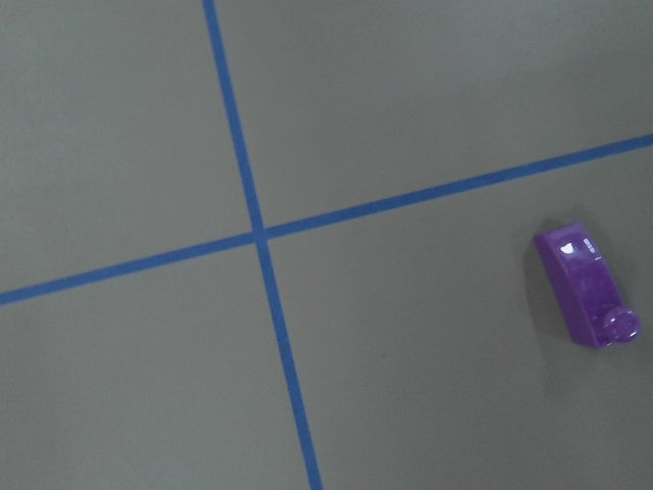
The actual length of the purple block is close to 9.4 centimeters.
